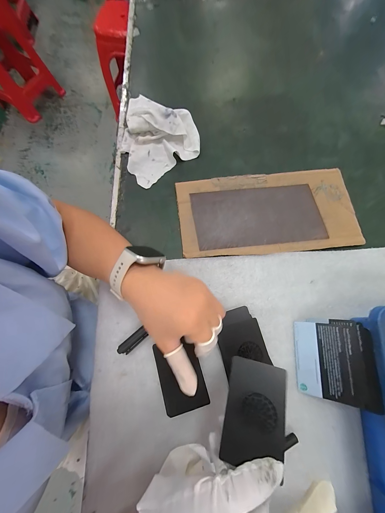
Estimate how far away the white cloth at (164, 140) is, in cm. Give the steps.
Opposite edges: (146, 97), (146, 189)
Actual size ≈ 15.7 cm
Size in pixels = 189 − 97 = 92 px
Focal length ≈ 190 px
Depth = focal length × actual size ÷ size in pixels = 190 × 15.7 ÷ 92 = 32.4 cm
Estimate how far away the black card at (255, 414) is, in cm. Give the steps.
Opposite edges: (251, 360), (238, 466)
Actual size ≈ 10.2 cm
Size in pixels = √((251 − 238)² + (466 − 360)²) = 107 px
Depth = focal length × actual size ÷ size in pixels = 190 × 10.2 ÷ 107 = 18.1 cm
